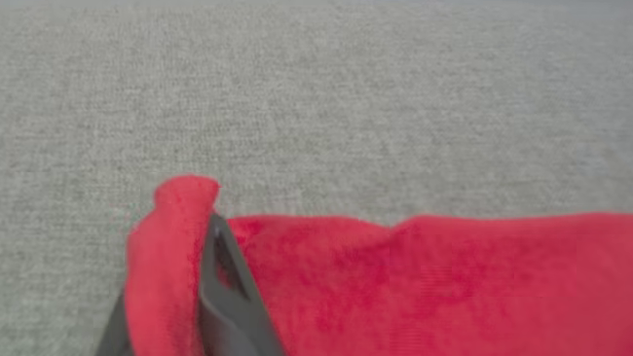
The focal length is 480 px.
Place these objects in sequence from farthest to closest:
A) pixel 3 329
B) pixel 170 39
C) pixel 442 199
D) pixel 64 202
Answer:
pixel 170 39
pixel 442 199
pixel 64 202
pixel 3 329

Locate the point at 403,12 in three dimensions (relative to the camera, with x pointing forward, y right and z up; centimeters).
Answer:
(18.9, 3.1, 6.1)

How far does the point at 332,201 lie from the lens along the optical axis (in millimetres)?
113

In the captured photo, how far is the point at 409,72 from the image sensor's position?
157 mm

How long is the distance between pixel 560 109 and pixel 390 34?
0.056m

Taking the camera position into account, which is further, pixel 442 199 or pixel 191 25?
pixel 191 25

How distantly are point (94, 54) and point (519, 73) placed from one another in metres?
0.132

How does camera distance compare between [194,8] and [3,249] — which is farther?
[194,8]

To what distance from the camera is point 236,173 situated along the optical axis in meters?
0.114

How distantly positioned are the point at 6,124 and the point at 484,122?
129 millimetres

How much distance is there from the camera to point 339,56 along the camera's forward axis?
0.159 meters

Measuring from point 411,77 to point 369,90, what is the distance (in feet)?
0.053

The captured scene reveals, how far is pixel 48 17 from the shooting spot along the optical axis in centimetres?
15.6

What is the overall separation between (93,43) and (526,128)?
131 mm

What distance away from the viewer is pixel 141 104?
0.127m

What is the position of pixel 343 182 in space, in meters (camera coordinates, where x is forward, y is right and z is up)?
(0.118, 0.006, -0.001)

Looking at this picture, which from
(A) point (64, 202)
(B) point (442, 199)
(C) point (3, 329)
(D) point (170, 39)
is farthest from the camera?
(D) point (170, 39)

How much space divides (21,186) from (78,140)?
0.020 m

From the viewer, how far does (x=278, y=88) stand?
142mm

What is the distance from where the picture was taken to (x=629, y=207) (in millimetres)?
127

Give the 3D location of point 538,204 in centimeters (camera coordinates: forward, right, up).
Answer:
(12.3, 5.0, -0.6)

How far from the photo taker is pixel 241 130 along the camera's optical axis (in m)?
0.125

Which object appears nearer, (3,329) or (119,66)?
(3,329)
